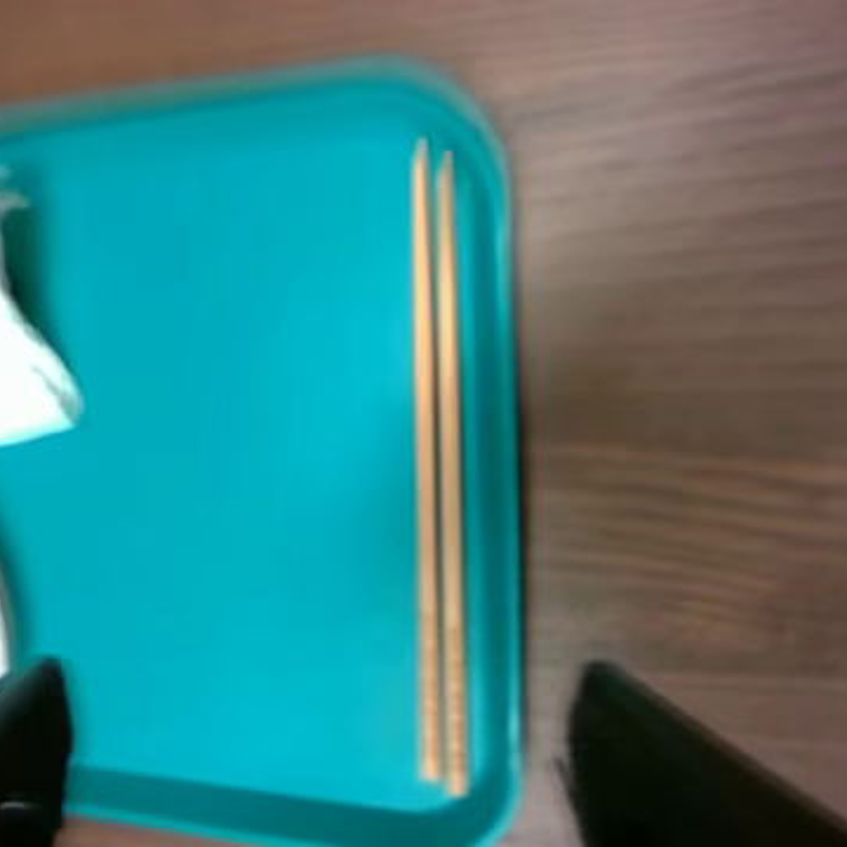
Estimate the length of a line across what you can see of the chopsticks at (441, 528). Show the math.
True size ≈ 24.2 cm
Edge pixels: (436, 160), (445, 793)
Apparent size = √((445 − 436)² + (793 − 160)²) = 633 px
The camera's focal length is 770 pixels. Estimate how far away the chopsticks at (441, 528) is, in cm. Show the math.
Distance from the camera = focal length × true size / apparent size = 770 × 24.2 / 633 = 29.4 cm
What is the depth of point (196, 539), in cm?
31.5
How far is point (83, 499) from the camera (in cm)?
32.7
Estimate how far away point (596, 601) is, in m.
0.274
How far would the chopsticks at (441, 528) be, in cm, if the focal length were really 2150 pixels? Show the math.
Distance from the camera = focal length × true size / apparent size = 2150 × 24.2 / 633 = 82.2 cm
